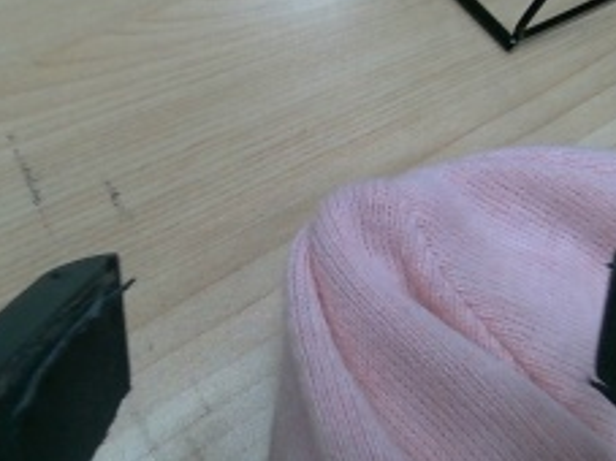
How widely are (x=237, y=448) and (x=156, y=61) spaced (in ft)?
0.435

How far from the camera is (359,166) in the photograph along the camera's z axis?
7.37 inches

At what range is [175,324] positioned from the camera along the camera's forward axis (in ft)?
0.526

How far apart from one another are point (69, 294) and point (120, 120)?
122 mm

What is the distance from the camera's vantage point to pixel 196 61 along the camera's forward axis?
0.674ft

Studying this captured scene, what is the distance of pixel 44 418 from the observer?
71 mm

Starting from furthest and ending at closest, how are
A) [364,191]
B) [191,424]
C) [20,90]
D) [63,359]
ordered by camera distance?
[20,90] → [364,191] → [191,424] → [63,359]

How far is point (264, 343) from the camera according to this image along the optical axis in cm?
15.9

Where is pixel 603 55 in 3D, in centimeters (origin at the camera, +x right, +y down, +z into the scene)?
(10.6, -6.3, 21.4)

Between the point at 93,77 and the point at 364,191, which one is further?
the point at 93,77

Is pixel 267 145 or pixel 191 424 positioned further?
pixel 267 145

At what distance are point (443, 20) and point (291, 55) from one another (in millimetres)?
59

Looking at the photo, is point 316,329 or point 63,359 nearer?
point 63,359

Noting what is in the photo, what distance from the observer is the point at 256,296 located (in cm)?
16.5

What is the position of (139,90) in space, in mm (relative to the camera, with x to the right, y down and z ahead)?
(-57, -47, 198)

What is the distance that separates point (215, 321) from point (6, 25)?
5.41 inches

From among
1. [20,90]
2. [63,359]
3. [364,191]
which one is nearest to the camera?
[63,359]

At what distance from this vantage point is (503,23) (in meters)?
0.219

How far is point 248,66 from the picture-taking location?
20.5 cm

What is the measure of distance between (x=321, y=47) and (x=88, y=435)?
163mm

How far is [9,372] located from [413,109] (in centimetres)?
16.1

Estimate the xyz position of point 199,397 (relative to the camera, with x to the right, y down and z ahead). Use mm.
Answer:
(-28, 43, 151)

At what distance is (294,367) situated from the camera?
149mm
